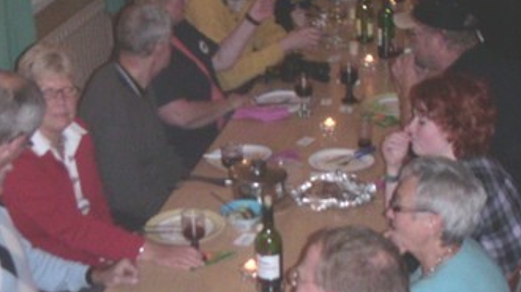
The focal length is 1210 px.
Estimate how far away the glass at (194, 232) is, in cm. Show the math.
Edge pixels: (192, 209), (194, 249)
Real span: about 11.7 cm
Apparent span = sqrt((194 - 192)^2 + (249 - 209)^2) = 40 px
Depth = focal length * real span / apparent span = 1210 * 11.7 / 40 = 353.9 cm
